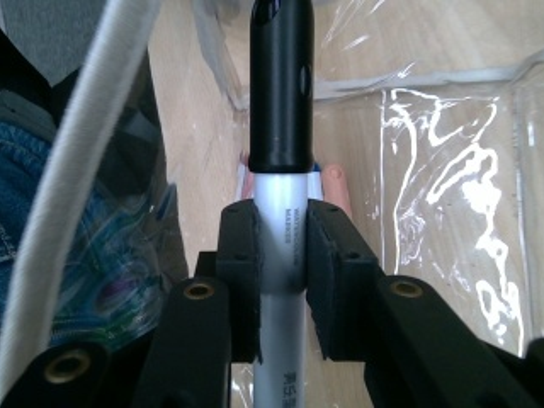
Estimate the extra distance from the camera to the point at x=133, y=208 compared with the point at x=378, y=169.
a) 3.6 cm
b) 2.0 cm
c) 1.1 cm
d) 6.6 cm
d) 6.6 cm
Length of the straight line joining the point at x=201, y=220 and the point at x=135, y=63?
a) 10.4 cm
b) 20.6 cm
b) 20.6 cm
How much is the distance from the point at x=237, y=289 to the point at x=378, y=169?
a) 36.4 cm
b) 21.5 cm
c) 12.6 cm
b) 21.5 cm
Let me know the depth of the point at x=514, y=65.
a) 207.2 cm
b) 104.6 cm
c) 26.7 cm
d) 52.8 cm
c) 26.7 cm
Find the depth of the point at x=237, y=289.
a) 10.4 cm
b) 5.2 cm
c) 3.7 cm
d) 7.4 cm
d) 7.4 cm
